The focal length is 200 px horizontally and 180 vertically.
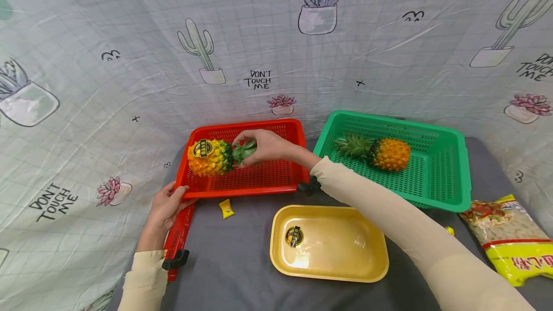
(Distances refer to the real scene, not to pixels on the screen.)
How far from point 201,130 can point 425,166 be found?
68.9cm

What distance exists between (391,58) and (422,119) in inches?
10.16

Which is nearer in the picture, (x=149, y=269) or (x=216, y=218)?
(x=149, y=269)

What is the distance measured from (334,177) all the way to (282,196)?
256 mm

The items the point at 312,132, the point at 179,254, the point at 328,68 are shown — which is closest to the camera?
the point at 179,254

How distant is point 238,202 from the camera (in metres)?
0.584

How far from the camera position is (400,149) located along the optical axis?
53.3 centimetres

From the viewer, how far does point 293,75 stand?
1.719ft

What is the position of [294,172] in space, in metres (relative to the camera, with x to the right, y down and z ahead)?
(0.048, 0.053, 0.629)

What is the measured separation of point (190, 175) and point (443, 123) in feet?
2.533

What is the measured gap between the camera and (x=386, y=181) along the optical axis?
0.583m

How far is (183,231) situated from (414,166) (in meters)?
0.681

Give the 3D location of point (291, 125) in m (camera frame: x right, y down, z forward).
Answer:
(0.040, -0.108, 0.620)

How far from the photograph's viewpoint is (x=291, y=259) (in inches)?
19.14

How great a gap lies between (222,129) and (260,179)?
22.1 centimetres

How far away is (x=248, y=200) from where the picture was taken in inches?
22.87

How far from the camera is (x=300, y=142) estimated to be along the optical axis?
22.63 inches

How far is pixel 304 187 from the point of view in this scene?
413 millimetres

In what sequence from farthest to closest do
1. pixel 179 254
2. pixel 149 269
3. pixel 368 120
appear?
pixel 368 120 → pixel 179 254 → pixel 149 269

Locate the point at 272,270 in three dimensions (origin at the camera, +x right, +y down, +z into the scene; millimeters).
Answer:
(-14, 292, 472)

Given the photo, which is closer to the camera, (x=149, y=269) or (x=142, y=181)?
(x=149, y=269)

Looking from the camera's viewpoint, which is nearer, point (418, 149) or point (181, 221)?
point (181, 221)

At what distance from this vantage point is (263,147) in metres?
0.430
